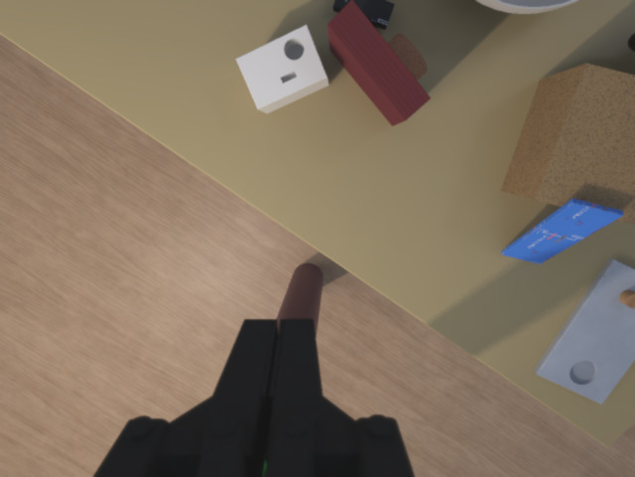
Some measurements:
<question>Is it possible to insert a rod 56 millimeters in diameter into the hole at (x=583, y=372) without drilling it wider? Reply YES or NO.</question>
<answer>NO.</answer>
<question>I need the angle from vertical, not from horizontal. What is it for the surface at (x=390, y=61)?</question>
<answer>90 degrees.</answer>
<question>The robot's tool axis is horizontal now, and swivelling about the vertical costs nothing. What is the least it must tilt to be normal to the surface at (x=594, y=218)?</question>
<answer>39 degrees.</answer>
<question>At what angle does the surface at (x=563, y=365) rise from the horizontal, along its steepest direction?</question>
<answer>0 degrees.</answer>
